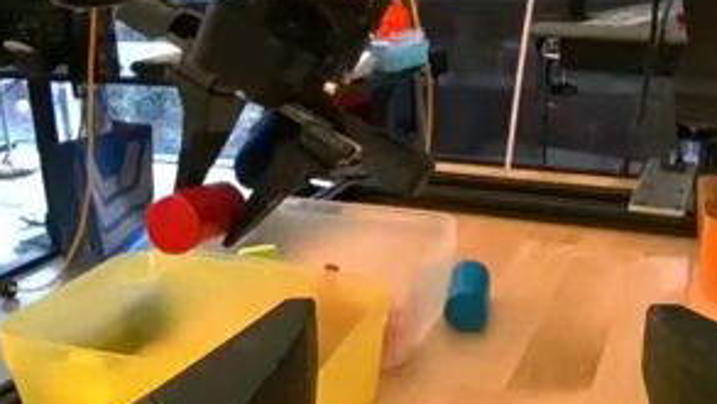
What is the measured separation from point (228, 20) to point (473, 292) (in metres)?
0.28

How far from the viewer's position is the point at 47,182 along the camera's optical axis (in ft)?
9.99

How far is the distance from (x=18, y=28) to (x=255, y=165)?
88.31 inches

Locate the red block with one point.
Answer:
(192, 219)

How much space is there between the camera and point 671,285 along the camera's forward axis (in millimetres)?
604

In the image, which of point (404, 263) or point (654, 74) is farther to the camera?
point (654, 74)

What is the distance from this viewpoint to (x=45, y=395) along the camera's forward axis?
1.359 feet

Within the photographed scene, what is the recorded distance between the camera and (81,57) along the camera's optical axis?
2.40 m

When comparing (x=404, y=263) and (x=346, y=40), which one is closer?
(x=346, y=40)

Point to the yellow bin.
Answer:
(128, 353)

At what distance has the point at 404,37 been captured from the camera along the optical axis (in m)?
2.49

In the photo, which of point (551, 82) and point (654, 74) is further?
point (551, 82)

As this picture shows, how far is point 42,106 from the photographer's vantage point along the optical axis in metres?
2.99

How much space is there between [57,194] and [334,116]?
2.85 metres

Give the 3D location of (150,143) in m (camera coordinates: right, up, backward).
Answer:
(-0.862, 0.244, -3.328)

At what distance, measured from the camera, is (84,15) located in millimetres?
2338

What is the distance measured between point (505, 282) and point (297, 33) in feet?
1.09

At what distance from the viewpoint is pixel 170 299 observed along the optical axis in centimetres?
51.8

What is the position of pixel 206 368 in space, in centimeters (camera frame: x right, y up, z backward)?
(-1.6, -1.7, -8.3)
